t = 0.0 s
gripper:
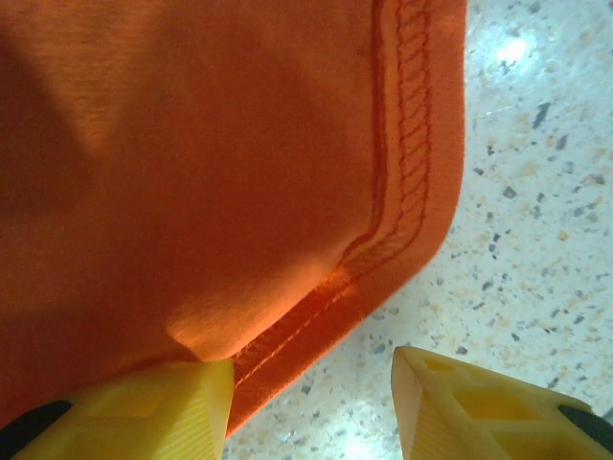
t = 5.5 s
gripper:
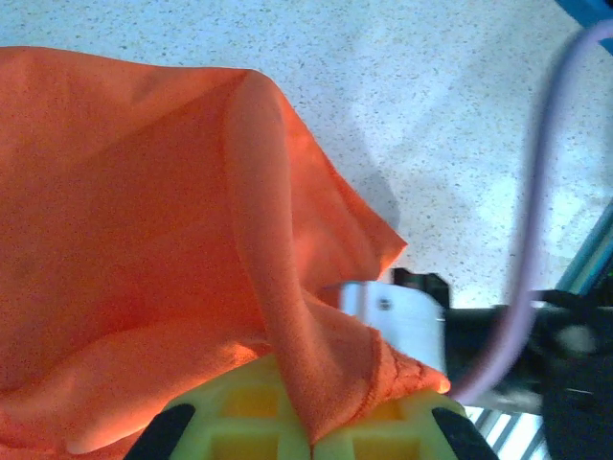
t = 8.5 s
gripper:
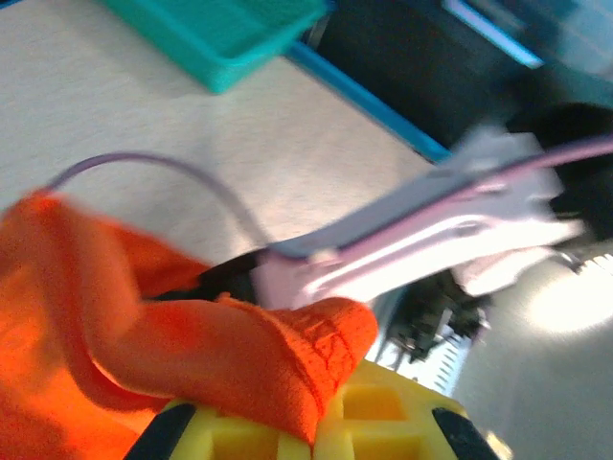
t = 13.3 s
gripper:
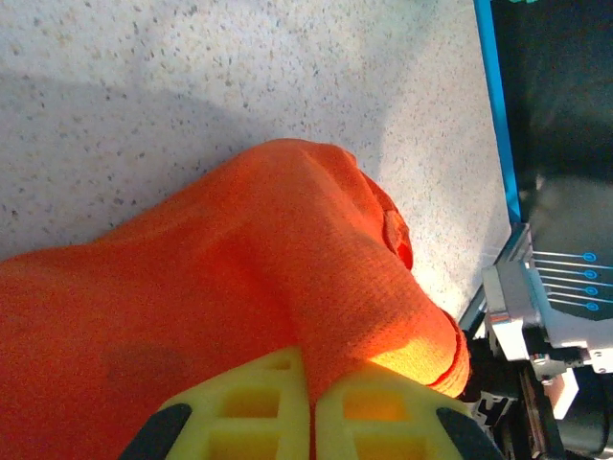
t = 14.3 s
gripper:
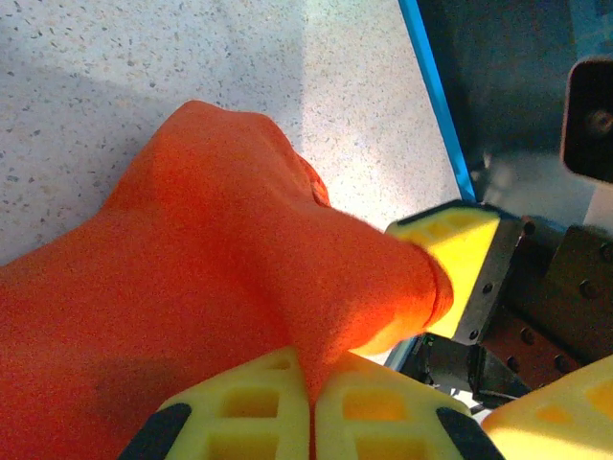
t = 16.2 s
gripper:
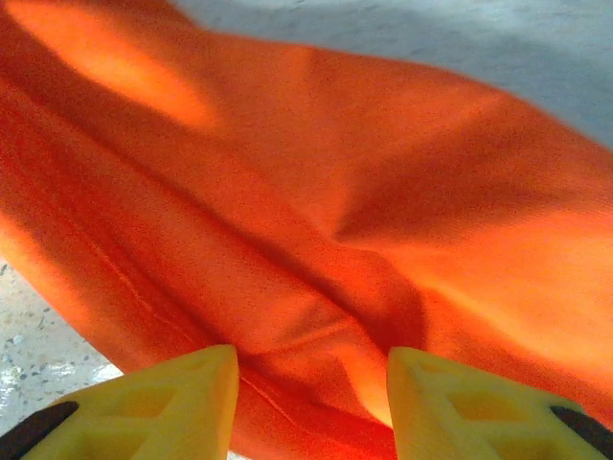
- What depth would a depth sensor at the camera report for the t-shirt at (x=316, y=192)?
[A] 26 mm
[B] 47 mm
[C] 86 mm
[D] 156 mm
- D
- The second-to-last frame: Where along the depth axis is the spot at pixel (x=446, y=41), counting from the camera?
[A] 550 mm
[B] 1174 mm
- A
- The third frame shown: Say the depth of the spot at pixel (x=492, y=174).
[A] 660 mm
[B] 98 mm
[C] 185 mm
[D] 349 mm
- C
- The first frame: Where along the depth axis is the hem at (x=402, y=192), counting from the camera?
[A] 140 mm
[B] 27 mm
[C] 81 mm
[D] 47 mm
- C
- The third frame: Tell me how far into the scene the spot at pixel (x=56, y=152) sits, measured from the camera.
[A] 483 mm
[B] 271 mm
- A
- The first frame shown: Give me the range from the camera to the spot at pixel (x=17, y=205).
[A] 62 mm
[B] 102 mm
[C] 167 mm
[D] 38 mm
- A
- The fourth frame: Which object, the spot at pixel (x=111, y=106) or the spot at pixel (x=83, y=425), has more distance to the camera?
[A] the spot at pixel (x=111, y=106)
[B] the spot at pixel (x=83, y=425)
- A
